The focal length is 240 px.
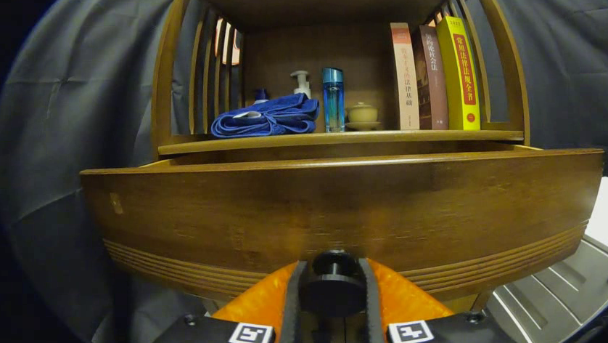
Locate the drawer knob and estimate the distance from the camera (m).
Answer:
(333,285), 0.119 m

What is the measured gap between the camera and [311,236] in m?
0.16

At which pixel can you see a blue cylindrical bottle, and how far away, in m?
(333, 100), 0.590 m

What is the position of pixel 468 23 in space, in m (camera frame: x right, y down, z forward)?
(0.332, -0.363, 0.312)

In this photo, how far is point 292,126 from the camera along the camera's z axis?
431 millimetres

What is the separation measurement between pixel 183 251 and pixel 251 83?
633 millimetres

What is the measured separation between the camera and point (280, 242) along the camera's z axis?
0.17m

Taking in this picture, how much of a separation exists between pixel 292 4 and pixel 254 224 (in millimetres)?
629

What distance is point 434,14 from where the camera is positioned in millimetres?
446

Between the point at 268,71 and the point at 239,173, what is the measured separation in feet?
2.02

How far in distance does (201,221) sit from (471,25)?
59.6cm

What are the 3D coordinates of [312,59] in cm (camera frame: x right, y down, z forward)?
(1.6, -37.8, 63.5)

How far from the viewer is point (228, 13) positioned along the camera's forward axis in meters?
0.49

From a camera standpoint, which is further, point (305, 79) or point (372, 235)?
point (305, 79)

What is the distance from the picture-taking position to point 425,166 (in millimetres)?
142

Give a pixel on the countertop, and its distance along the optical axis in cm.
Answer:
[338, 136], 29.3 cm

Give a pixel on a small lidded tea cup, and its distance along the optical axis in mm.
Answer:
(363, 114), 554 mm

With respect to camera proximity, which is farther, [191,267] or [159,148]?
[159,148]

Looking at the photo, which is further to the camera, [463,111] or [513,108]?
[463,111]

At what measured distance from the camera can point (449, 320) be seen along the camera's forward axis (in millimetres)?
60

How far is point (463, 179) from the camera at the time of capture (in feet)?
0.45

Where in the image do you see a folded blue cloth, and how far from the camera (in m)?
[267,117], 0.406 m

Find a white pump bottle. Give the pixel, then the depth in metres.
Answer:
(302, 82), 0.617 metres
